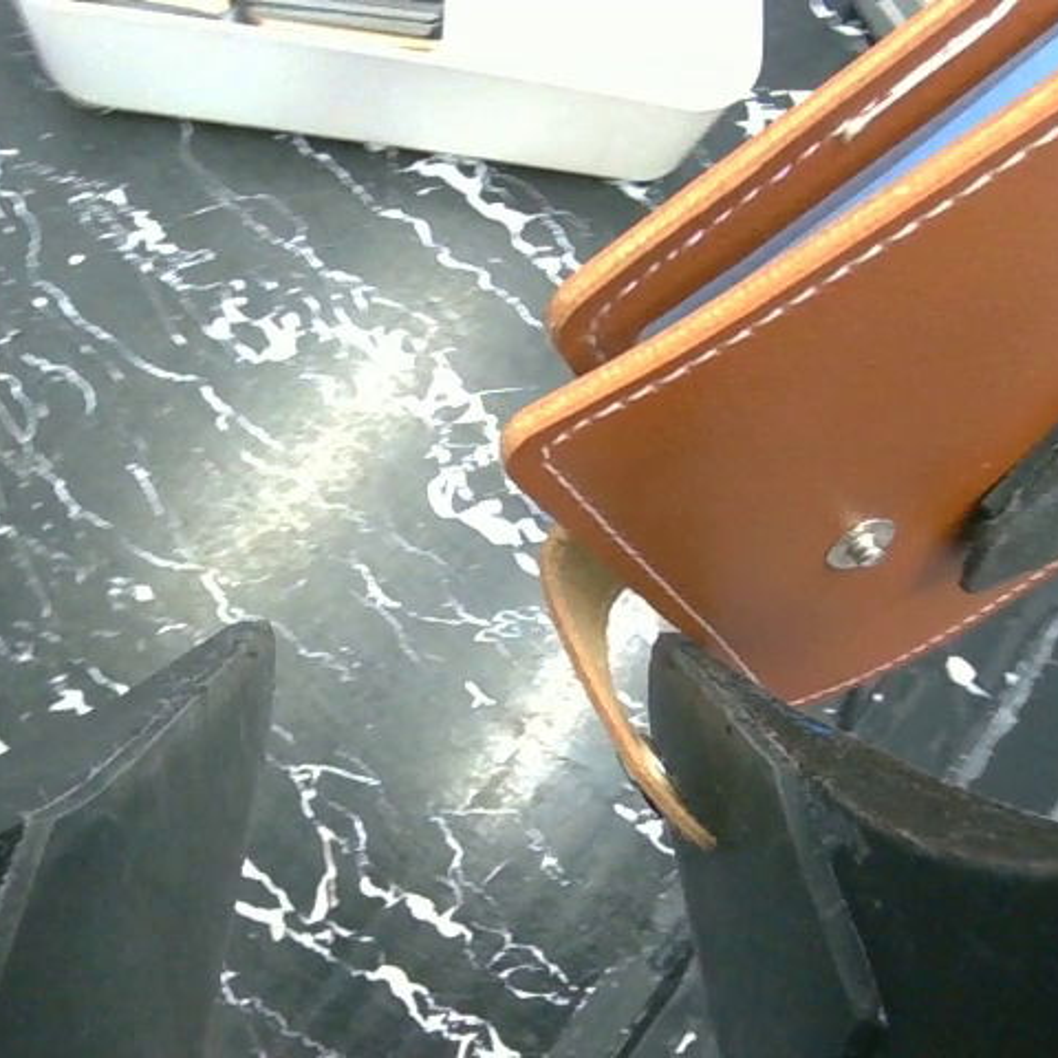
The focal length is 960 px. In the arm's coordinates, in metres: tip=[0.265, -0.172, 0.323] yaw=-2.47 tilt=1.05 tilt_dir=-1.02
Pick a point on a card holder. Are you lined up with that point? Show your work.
Card holder: at (763, 461)
Spot straight below the gripper: (323, 679)
Error right in the picture ≈ 0.020 m
Error up in the picture ≈ 0.017 m
Picture right, in the arm's axes = (cos(yaw), sin(yaw)) = (cos(-2.47), sin(-2.47)) = (-0.783, -0.622)
Picture up, in the arm's axes = (-sin(yaw), cos(yaw)) = (0.622, -0.783)
Move = error right · picture right + error up · picture up = 0.020 · (-0.783, -0.622) + 0.017 · (0.622, -0.783) = (-0.005, -0.026) m
New position = tip + move = (0.265, -0.172) + (-0.005, -0.026) = (0.260, -0.198) m
Distance to move = √((-0.005)² + (-0.026)²) = 0.026 m
Lined up (within 0.02 m)? 0.026 ≥ 0.02, so no
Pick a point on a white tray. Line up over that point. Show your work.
White tray: at (580, 87)
Spot straight below the gripper: (323, 679)
Error right in the picture ≈ 0.101 m
Error up in the picture ≈ 0.264 m
Picture right, in the arm's axes = (cos(yaw), sin(yaw)) = (cos(-2.47), sin(-2.47)) = (-0.783, -0.622)
Picture up, in the arm's axes = (-sin(yaw), cos(yaw)) = (0.622, -0.783)
Move = error right · picture right + error up · picture up = 0.101 · (-0.783, -0.622) + 0.264 · (0.622, -0.783) = (0.085, -0.270) m
New position = tip + move = (0.265, -0.172) + (0.085, -0.270) = (0.350, -0.442) m
Distance to move = √(0.085² + (-0.270)²) = 0.283 m
Already lined up (within 0.02 m)? 0.283 ≥ 0.02, so no
